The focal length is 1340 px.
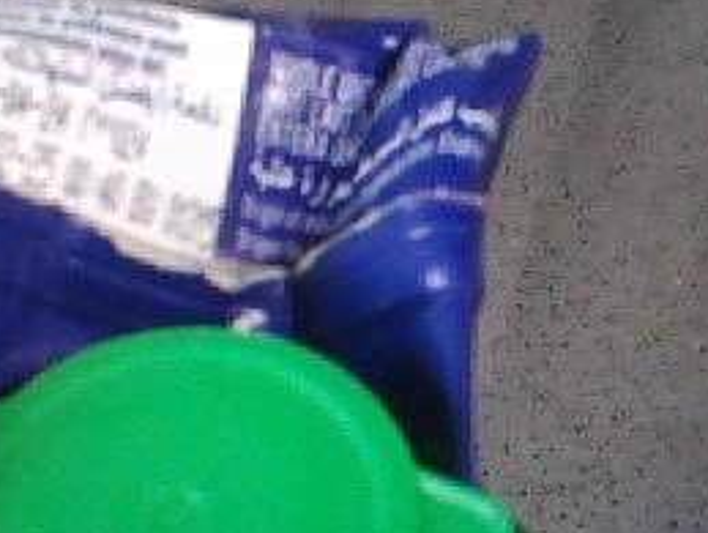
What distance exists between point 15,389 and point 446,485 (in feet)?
0.094

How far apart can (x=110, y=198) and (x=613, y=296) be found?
0.337 m

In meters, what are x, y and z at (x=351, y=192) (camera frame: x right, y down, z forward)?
(0.000, -0.005, 0.095)

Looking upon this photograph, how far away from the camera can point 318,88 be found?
3.69 inches

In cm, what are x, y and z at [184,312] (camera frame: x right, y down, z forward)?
(-1.2, 0.3, 9.3)

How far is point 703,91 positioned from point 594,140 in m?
0.052

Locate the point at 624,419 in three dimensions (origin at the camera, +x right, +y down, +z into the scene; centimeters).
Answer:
(7.3, 4.1, 37.9)

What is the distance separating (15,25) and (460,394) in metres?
0.039

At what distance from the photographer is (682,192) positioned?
0.451 metres

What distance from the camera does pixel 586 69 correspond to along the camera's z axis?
498 millimetres

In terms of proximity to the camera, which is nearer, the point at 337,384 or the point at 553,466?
the point at 337,384

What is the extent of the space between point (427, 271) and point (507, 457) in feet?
0.931

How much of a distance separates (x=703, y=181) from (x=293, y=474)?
395 millimetres

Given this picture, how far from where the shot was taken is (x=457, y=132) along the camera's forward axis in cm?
9.0

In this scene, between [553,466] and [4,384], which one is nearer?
[4,384]

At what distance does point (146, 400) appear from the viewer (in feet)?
0.267

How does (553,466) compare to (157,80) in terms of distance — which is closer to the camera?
(157,80)

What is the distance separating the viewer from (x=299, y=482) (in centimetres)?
8.0

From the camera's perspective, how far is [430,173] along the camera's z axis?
0.090m

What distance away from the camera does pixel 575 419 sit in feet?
1.238

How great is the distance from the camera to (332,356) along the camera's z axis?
95 millimetres
